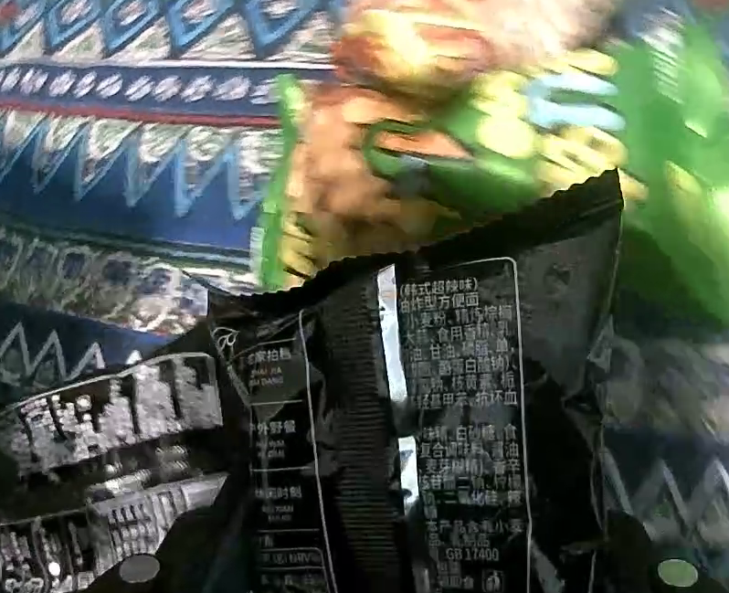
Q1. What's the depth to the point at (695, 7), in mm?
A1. 154 mm

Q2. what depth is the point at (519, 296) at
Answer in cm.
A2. 8.4 cm

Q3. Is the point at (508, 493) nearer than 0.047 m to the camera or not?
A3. No

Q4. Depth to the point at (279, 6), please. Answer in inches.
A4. 7.7 in

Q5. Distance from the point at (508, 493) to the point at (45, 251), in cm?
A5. 18.0 cm

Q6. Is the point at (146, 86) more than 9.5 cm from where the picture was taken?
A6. Yes

